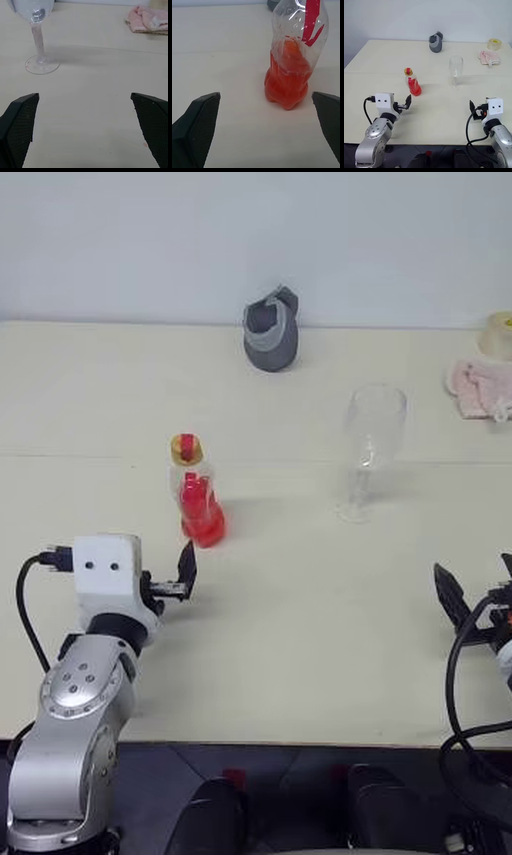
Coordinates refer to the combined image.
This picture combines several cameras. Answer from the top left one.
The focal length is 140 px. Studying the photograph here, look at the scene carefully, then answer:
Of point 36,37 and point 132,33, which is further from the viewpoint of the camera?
point 132,33

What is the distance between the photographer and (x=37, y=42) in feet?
0.806

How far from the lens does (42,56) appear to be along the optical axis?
0.880 feet

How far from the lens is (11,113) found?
2.53 inches

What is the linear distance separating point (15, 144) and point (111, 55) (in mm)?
281

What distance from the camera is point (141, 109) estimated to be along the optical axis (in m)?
0.095

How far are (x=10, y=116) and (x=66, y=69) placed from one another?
20.8 centimetres

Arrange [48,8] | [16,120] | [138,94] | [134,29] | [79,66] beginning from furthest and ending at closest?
1. [134,29]
2. [79,66]
3. [48,8]
4. [138,94]
5. [16,120]

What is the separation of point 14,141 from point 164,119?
7.4cm

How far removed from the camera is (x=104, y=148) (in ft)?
0.515

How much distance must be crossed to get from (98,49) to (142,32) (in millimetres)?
155

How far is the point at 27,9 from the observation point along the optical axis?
184 millimetres

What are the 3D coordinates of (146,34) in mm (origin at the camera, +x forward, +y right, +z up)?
(388, 169, 136)

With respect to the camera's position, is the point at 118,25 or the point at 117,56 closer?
the point at 117,56

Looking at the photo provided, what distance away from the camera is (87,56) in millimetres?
300

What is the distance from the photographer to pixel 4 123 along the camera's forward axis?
0.059m

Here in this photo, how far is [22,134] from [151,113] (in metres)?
0.073

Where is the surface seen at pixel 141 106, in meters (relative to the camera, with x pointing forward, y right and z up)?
(0.094, 0.038, -0.015)

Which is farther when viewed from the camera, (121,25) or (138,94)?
(121,25)

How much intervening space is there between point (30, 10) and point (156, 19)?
34.2 cm

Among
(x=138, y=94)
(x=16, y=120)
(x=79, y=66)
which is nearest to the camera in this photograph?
(x=16, y=120)

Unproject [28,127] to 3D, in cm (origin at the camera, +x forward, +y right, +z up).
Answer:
(7.8, -3.2, -2.6)

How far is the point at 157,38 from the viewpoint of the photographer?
14.64 inches
